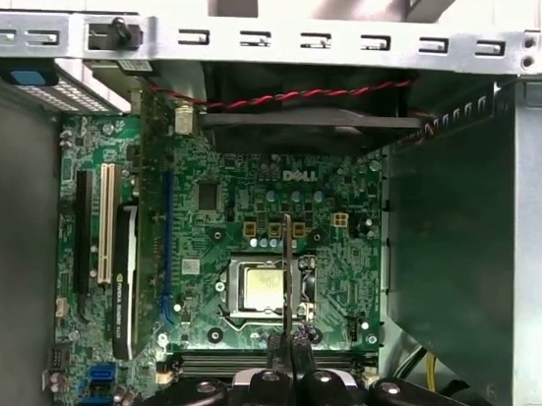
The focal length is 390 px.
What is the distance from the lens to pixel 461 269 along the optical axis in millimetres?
200

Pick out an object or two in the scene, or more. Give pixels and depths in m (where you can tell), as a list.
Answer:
- processor [257, 285]: 0.290 m
- power supply [462, 252]: 0.200 m
- ram [285, 270]

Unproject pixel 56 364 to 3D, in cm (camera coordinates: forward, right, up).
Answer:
(28.0, -15.6, -11.7)

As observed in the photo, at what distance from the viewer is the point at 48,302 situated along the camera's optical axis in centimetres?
28.1

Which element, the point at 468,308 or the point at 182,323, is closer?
the point at 468,308

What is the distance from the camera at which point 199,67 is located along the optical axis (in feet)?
0.48

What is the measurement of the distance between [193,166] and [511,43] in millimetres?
213

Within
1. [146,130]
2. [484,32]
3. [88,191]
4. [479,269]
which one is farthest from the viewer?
[88,191]

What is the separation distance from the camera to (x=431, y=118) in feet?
0.74

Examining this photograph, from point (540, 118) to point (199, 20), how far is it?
0.465ft

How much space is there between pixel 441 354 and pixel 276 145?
0.497 feet

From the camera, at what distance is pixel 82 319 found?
28.8 cm

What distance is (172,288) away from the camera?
293 millimetres

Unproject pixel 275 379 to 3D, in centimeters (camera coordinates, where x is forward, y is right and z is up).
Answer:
(11.0, 0.1, -5.0)

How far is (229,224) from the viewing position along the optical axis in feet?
0.97

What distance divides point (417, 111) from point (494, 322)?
0.11 m

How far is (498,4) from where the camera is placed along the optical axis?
32.1 centimetres

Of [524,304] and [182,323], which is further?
[182,323]
